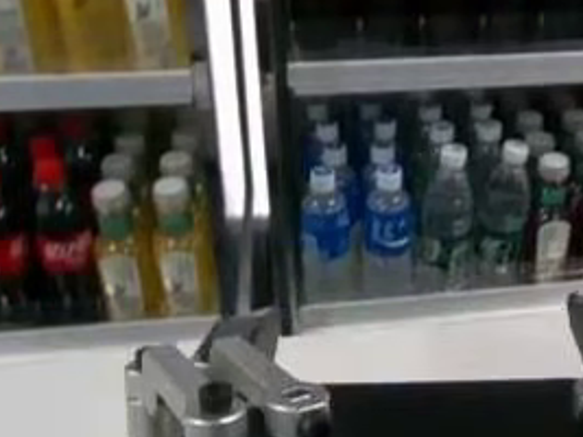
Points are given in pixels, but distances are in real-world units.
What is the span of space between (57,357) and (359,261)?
0.65 metres

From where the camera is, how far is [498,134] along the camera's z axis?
3.043 feet

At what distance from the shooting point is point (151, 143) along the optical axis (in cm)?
102.9

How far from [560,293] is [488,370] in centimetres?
68.9

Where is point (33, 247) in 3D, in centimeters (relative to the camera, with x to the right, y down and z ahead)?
(-30.6, 3.3, 94.4)

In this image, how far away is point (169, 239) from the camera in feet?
3.02

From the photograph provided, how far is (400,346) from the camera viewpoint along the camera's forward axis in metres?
0.32

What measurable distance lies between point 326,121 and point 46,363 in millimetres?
771

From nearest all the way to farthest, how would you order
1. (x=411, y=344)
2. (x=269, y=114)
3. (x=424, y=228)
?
(x=411, y=344)
(x=269, y=114)
(x=424, y=228)

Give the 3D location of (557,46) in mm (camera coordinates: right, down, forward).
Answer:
(316, -203, 812)

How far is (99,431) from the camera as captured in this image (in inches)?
11.77

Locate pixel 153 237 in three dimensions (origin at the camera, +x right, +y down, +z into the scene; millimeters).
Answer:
(-164, 21, 932)

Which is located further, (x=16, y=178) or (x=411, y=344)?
(x=16, y=178)

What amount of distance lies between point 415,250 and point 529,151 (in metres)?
0.20

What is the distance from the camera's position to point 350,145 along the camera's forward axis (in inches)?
40.20

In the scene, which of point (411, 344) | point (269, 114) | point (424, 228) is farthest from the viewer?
point (424, 228)

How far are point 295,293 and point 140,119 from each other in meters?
0.34

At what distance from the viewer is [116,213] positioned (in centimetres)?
90.2

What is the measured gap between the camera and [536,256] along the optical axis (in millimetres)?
941

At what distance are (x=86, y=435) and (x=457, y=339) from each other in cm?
15.6

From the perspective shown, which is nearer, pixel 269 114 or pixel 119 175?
pixel 269 114

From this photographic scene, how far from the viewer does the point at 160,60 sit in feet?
2.65

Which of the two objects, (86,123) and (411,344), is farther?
(86,123)
